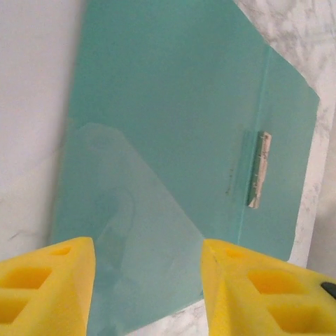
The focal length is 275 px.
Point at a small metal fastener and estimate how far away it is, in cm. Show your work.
Location: (259, 172)
Opposite edges: (253, 208), (265, 132)
Apparent size = sqrt((265 - 253)**2 + (208 - 132)**2) = 77 px
Physical size ~ 10.1 cm
Depth = focal length * physical size / apparent size = 275 * 10.1 / 77 = 36.1 cm
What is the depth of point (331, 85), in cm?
54.5
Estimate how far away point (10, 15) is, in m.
0.142
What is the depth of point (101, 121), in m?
0.189
